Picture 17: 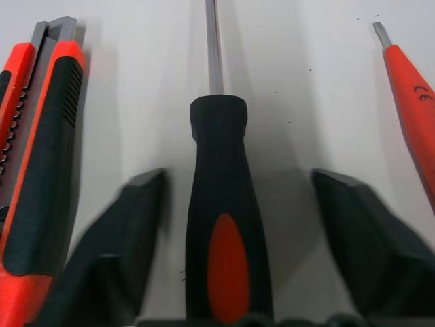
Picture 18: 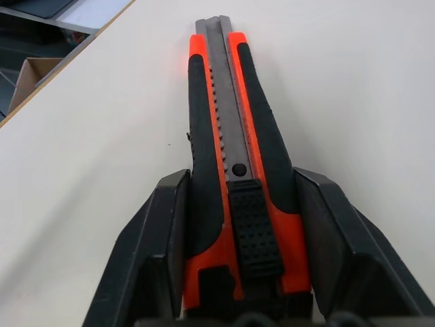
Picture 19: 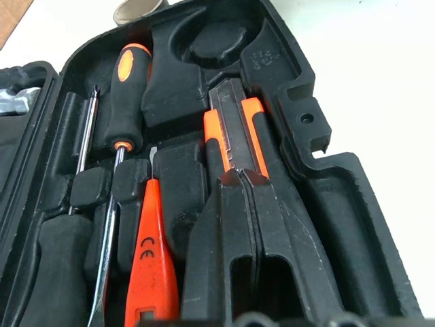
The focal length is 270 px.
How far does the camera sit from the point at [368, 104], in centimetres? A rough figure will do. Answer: 14
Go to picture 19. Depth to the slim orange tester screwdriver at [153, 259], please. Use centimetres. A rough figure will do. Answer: 10
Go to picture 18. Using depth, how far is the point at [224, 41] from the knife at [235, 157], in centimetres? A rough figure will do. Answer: 8
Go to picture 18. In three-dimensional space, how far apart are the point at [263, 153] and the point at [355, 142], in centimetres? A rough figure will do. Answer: 5
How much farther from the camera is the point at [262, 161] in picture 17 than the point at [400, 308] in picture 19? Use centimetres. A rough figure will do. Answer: 3
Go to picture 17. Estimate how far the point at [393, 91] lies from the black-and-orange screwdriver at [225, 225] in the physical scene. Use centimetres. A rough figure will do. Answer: 10
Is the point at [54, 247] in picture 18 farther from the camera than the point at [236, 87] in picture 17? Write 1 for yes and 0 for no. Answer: 0
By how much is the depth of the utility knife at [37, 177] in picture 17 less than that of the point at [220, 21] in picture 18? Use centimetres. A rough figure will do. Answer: 6
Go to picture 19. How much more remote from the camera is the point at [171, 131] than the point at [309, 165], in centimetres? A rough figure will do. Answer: 4
